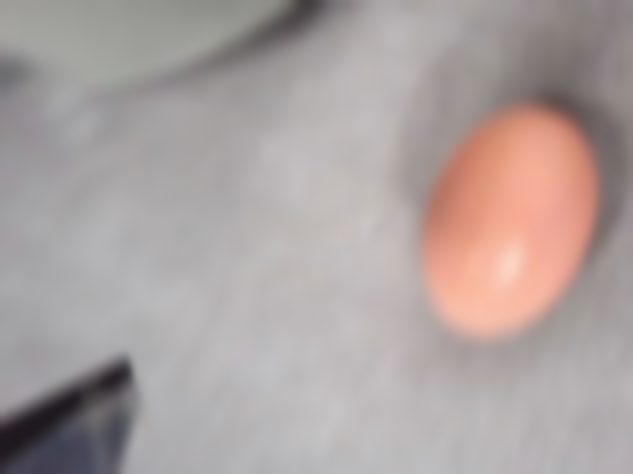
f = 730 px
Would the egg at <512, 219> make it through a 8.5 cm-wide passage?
Yes
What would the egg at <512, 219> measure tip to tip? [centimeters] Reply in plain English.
It measures roughly 6.2 cm.
